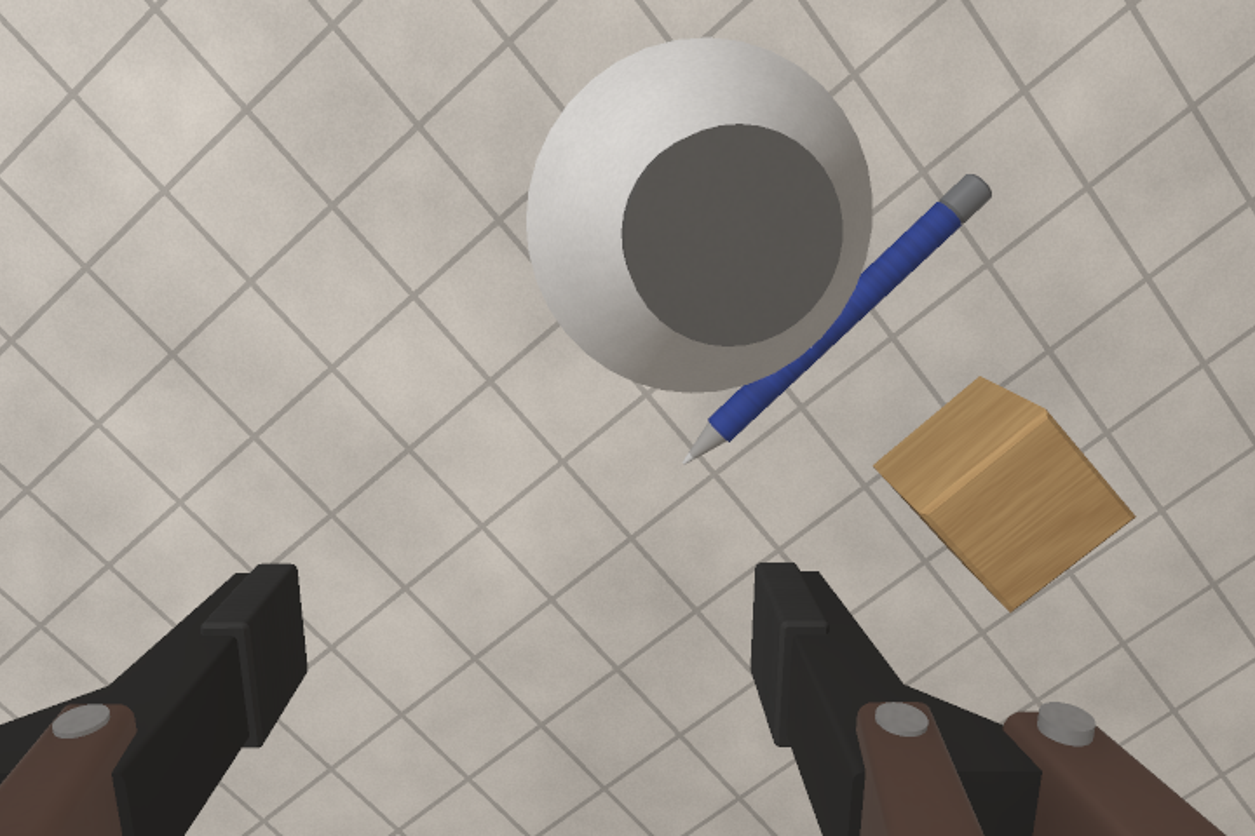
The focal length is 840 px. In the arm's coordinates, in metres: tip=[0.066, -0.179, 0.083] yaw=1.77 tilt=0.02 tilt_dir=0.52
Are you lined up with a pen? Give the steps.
Pen: pixel (860, 305)
Spot straight below the gripper: (563, 383)
Error right in the picture ≈ 0.084 m
Error up in the picture ≈ 0.025 m
Picture right, in the arm's axes = (cos(yaw), sin(yaw)) = (cos(1.77), sin(1.77)) = (-0.198, 0.980)
Picture up, in the arm's axes = (-sin(yaw), cos(yaw)) = (-0.980, -0.198)
Move = error right · picture right + error up · picture up = 0.084 · (-0.198, 0.980) + 0.025 · (-0.980, -0.198) = (-0.041, 0.077) m
Goal = tip + move = (0.066, -0.179) + (-0.041, 0.077) = (0.025, -0.102) m
Length of the move = √((-0.041)² + 0.077²) = 0.087 m
Lined up (within 0.02 m)? 0.087 ≥ 0.02, so no
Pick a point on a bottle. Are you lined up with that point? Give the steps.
Bottle: pixel (699, 215)
Spot straight below the gripper: (563, 383)
Error right in the picture ≈ 0.024 m
Error up in the picture ≈ 0.053 m
Picture right, in the arm's axes = (cos(yaw), sin(yaw)) = (cos(1.77), sin(1.77)) = (-0.198, 0.980)
Picture up, in the arm's axes = (-sin(yaw), cos(yaw)) = (-0.980, -0.198)
Move = error right · picture right + error up · picture up = 0.024 · (-0.198, 0.980) + 0.053 · (-0.980, -0.198) = (-0.057, 0.013) m
Goal = tip + move = (0.066, -0.179) + (-0.057, 0.013) = (0.009, -0.166) m
Length of the move = √((-0.057)² + 0.013²) = 0.058 m
Lined up (within 0.02 m)? 0.058 ≥ 0.02, so no
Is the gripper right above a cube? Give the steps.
Cube: pixel (1004, 490)
Spot straight below the gripper: (563, 383)
Error right in the picture ≈ 0.115 m
Error up in the picture ≈ -0.019 m
Picture right, in the arm's axes = (cos(yaw), sin(yaw)) = (cos(1.77), sin(1.77)) = (-0.198, 0.980)
Picture up, in the arm's axes = (-sin(yaw), cos(yaw)) = (-0.980, -0.198)
Move = error right · picture right + error up · picture up = 0.115 · (-0.198, 0.980) + (-0.019) · (-0.980, -0.198) = (-0.004, 0.116) m
Goal = tip + move = (0.066, -0.179) + (-0.004, 0.116) = (0.062, -0.063) m
Length of the move = √((-0.004)² + 0.116²) = 0.116 m
Lined up (within 0.02 m)? 0.116 ≥ 0.02, so no
